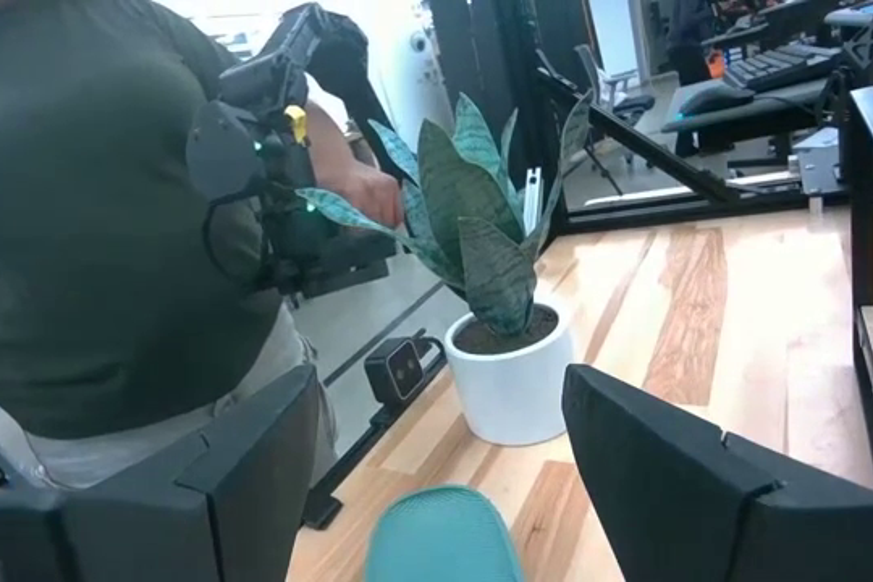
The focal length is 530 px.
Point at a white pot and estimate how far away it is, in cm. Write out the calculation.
Pixel: (508, 382)
Opposite edges: (456, 387), (564, 367)
Apparent size = sqrt((564 - 456)^2 + (387 - 367)^2) = 110 px
Physical size ≈ 7.8 cm
Distance = focal length * physical size / apparent size = 530 * 7.8 / 110 = 37.6 cm
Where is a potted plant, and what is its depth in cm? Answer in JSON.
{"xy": [472, 241], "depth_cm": 32.0}
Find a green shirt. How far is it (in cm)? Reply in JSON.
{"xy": [37, 199], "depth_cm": 40.0}
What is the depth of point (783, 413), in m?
0.33
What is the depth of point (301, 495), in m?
0.09
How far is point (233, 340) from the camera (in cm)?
52.0
